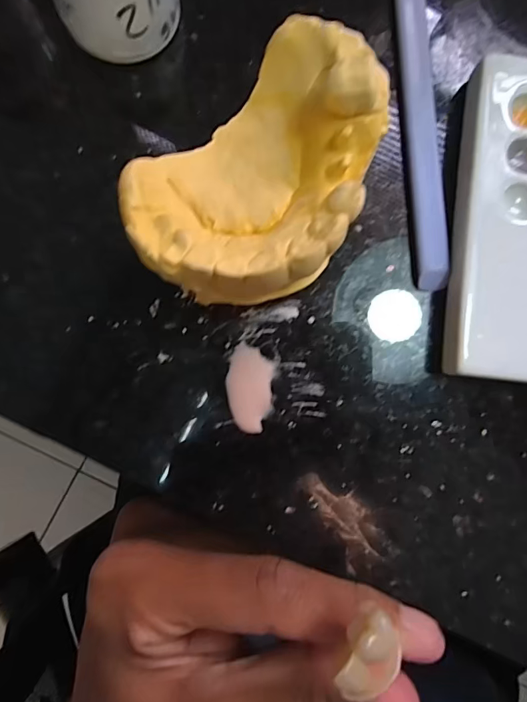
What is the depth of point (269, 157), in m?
0.084
